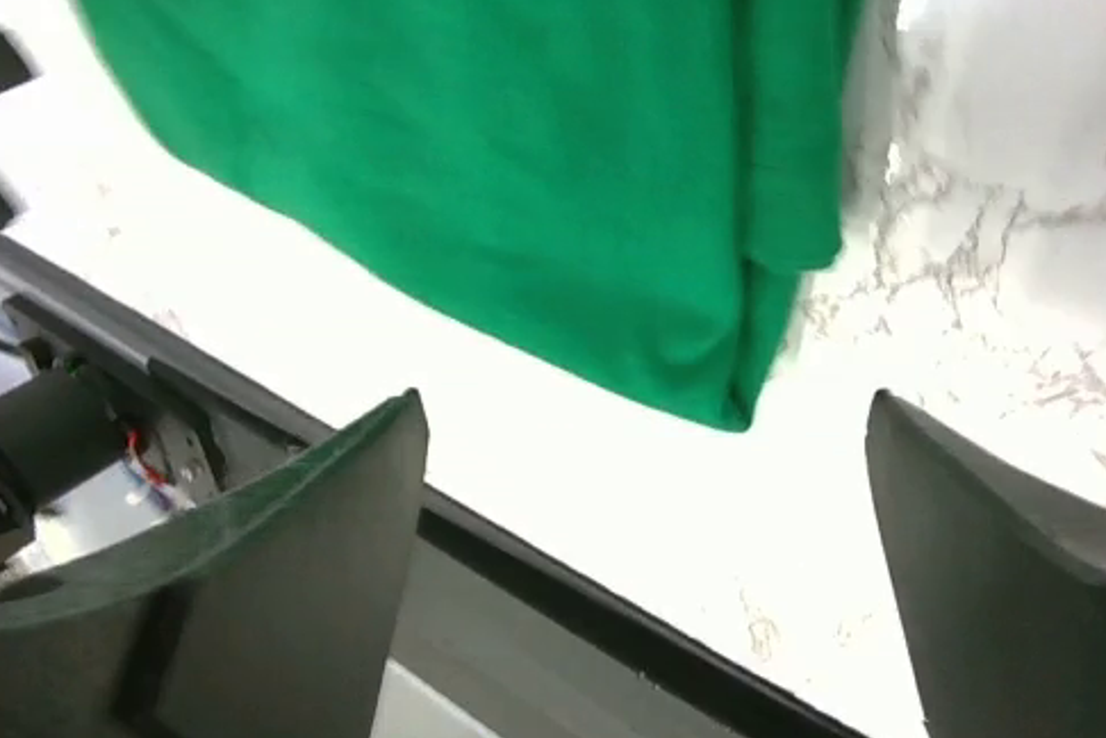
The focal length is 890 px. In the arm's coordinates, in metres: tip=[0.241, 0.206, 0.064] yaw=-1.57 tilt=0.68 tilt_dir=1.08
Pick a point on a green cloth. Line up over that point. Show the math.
Green cloth: pixel (556, 108)
Spot straight below the gripper: (788, 285)
Gap right in the image ~ -0.053 m
Gap up in the image ~ 0.029 m
Image right, in the arm's axes = (cos(yaw), sin(yaw)) = (cos(-1.57), sin(-1.57)) = (0.001, -1.000)
Image up, in the arm's axes = (-sin(yaw), cos(yaw)) = (1.000, 0.001)
Move = gap right * image right + gap up * image up = -0.053 * (0.001, -1.000) + 0.029 * (1.000, 0.001) = (0.029, 0.053) m
New position = tip + move = (0.241, 0.206) + (0.029, 0.053) = (0.270, 0.259) m
Length of the move = sqrt(0.029**2 + 0.053**2) = 0.060 m
Lined up before the move (within 0.02 m)? 0.060 >= 0.02, so no
